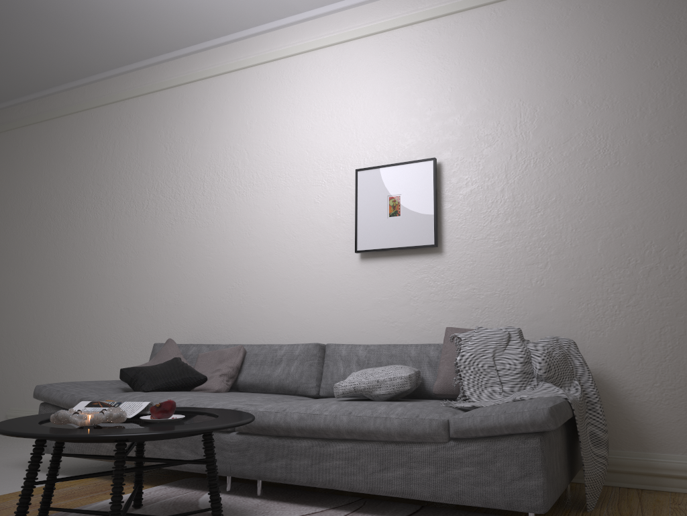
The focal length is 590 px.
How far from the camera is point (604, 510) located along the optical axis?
2661 mm

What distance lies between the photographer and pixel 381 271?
12.9 ft

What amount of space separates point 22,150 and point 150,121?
175 cm

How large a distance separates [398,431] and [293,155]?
2.50m

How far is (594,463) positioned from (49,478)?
2346 mm

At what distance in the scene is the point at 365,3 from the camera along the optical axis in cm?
426

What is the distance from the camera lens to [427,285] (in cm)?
376

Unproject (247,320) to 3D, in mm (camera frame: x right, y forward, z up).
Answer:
(-876, 4363, -456)

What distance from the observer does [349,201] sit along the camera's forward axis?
4108mm

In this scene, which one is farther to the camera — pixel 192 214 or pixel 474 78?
pixel 192 214

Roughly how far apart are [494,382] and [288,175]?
2.25 meters

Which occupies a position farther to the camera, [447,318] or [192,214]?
[192,214]

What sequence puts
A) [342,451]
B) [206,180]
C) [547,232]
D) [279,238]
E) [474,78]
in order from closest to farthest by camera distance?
[342,451] → [547,232] → [474,78] → [279,238] → [206,180]

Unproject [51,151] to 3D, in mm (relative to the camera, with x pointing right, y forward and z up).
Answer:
(-3026, 5692, 1025)

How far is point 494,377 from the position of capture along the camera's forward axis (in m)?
2.94

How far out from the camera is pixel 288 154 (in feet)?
14.4

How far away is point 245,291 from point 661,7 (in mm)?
3235

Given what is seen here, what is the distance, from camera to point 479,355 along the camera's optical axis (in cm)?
303

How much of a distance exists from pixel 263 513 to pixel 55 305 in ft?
12.3

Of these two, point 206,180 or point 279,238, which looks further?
point 206,180

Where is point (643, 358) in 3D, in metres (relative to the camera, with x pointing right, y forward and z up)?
(1.46, 3.15, -0.53)

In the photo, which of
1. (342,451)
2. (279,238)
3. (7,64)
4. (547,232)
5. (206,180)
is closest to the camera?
(342,451)

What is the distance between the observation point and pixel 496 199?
3636 mm
